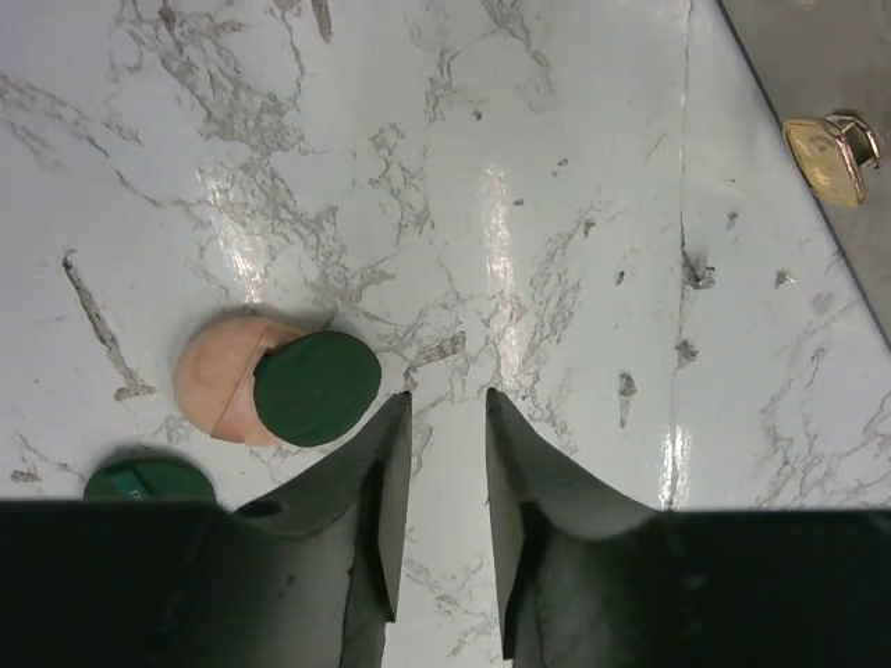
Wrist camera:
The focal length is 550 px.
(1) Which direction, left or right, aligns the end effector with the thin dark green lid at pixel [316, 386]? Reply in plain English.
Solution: Relative to my fingers, the thin dark green lid at pixel [316, 386] is on my left.
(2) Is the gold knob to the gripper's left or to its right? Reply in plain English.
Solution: In this image, the gold knob sits on the gripper's right.
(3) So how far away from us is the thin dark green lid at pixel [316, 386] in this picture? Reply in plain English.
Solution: The thin dark green lid at pixel [316, 386] lies at roughly 22.0 cm from the camera.
